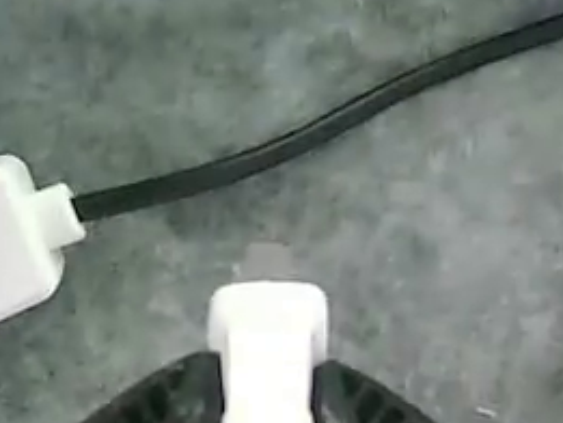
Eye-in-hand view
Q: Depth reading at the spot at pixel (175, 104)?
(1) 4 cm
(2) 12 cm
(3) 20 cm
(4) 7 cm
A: (3)
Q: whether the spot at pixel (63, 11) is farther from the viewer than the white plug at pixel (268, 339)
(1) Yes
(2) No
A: (1)
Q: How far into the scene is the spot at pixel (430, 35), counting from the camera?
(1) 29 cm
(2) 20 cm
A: (2)
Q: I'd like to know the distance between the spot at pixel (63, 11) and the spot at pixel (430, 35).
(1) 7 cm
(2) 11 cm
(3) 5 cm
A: (1)
